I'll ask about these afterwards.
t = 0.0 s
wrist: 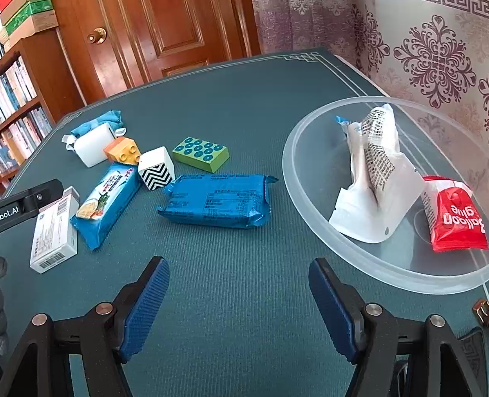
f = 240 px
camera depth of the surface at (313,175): 205 mm.
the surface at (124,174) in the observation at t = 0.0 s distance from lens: 239 mm.
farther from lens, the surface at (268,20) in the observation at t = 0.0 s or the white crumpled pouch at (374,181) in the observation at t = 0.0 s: The surface at (268,20) in the observation at t = 0.0 s.
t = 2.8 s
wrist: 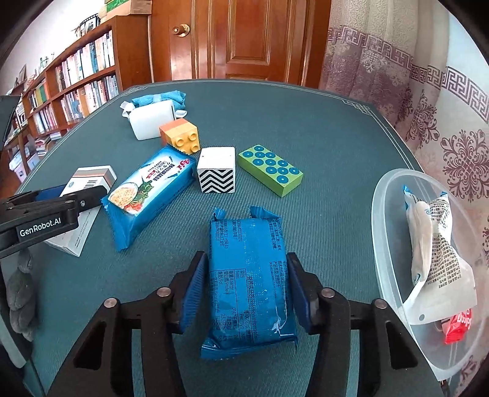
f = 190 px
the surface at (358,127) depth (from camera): 278 mm.
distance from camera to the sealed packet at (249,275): 99 mm.
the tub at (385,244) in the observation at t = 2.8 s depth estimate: 97 mm.
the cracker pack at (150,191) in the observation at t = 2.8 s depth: 139 mm.
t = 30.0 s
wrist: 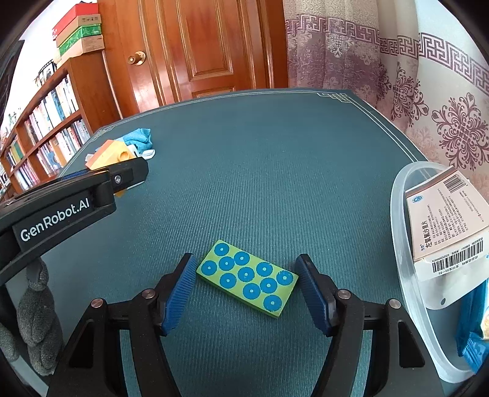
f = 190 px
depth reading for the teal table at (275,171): 192 mm.
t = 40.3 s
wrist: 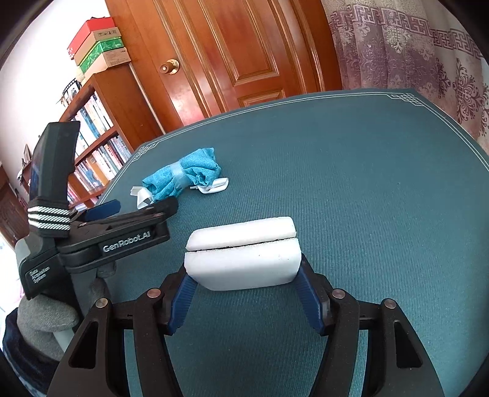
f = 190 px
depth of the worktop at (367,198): 138 mm.
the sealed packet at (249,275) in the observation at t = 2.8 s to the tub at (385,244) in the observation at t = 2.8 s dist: 91 mm.
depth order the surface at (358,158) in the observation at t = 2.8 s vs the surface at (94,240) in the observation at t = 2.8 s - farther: The surface at (358,158) in the observation at t = 2.8 s.
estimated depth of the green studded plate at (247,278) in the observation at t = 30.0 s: 106 mm.
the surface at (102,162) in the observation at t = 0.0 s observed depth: 311 mm.
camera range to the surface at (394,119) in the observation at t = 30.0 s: 296 mm.
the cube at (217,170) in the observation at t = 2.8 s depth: 146 mm.
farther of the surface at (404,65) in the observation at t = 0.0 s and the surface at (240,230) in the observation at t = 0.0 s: The surface at (404,65) in the observation at t = 0.0 s.
